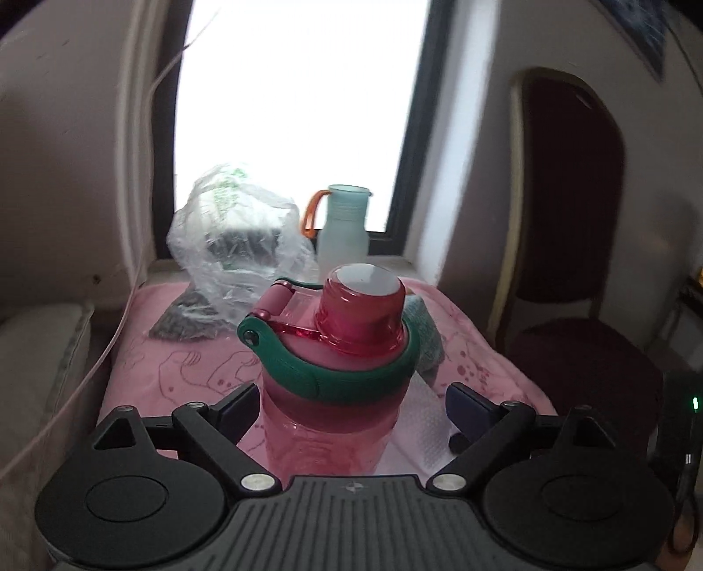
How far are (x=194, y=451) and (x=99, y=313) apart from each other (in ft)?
1.530

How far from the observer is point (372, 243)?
63.9cm

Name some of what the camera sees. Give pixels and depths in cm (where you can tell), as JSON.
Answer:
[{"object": "dark red chair", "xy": [580, 272], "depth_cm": 52.0}, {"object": "pink bottle", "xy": [330, 413]}, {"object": "pink blanket", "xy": [176, 364], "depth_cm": 30.2}, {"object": "crumpled clear plastic bag", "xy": [232, 246]}]

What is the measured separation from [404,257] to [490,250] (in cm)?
17.9

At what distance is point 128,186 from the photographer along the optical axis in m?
0.353

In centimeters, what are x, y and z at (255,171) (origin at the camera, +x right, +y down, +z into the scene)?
(-10.5, -14.3, 30.8)

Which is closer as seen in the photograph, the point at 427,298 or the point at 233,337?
the point at 233,337

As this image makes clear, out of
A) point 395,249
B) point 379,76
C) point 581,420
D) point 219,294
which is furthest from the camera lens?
point 395,249

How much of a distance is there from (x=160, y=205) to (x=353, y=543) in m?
0.556

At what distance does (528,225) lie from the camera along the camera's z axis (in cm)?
44.3

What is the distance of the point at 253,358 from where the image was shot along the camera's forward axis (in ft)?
1.093

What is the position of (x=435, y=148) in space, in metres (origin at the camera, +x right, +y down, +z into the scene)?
(0.146, -0.293, 0.536)

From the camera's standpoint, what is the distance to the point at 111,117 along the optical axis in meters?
0.267

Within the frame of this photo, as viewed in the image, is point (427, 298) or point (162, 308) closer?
point (162, 308)

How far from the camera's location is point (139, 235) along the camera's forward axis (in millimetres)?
401

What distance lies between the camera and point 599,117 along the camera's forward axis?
0.423 meters

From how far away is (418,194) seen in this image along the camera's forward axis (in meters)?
0.591

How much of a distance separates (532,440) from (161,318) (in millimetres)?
395
